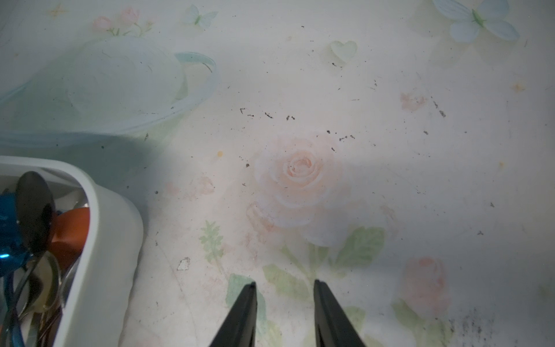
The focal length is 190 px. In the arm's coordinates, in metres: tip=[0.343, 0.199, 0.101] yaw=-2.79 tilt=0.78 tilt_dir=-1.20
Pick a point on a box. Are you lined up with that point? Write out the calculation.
Box: pixel (99, 204)
Going straight down, the gripper lands at: (282, 268)
Gap right in the image: about -0.122 m
Gap up in the image: about 0.043 m
Image right, in the arm's axes = (cos(yaw), sin(yaw)) = (cos(-2.79), sin(-2.79)) = (-0.939, -0.344)
Image up, in the arm's axes = (-sin(yaw), cos(yaw)) = (0.344, -0.939)
Move = gap right * image right + gap up * image up = -0.122 * (-0.939, -0.344) + 0.043 * (0.344, -0.939) = (0.129, 0.002) m
Goal = tip + move = (0.343, 0.199) + (0.129, 0.002) = (0.472, 0.201) m
Distance to move = sqrt(0.129^2 + 0.002^2) = 0.129 m
Lined up (within 0.02 m)? 0.129 >= 0.02, so no
